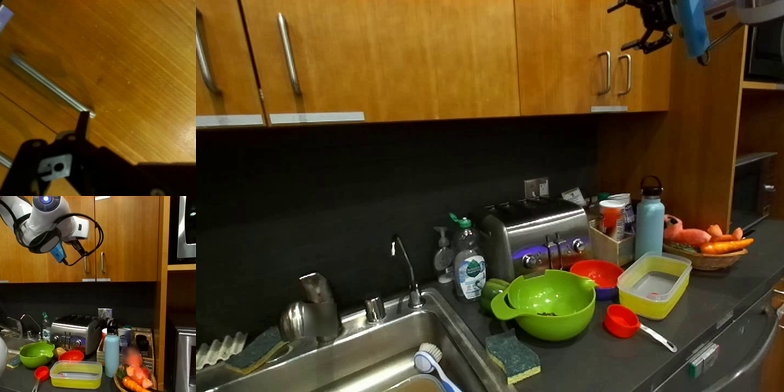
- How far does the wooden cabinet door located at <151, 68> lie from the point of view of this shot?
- Around 22.2 centimetres.
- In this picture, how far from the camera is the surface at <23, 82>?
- 22.2 centimetres.
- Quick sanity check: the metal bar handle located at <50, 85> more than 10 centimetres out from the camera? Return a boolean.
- True
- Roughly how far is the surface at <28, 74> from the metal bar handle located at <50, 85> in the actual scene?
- 2.7 centimetres
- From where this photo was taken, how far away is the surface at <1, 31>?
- Roughly 21.7 centimetres.
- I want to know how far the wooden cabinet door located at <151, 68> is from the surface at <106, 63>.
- Looks like 5.1 centimetres.
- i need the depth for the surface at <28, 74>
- The camera is 22.0 centimetres from the surface at <28, 74>.
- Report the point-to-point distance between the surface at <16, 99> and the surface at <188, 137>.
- Roughly 20.0 centimetres in a straight line.
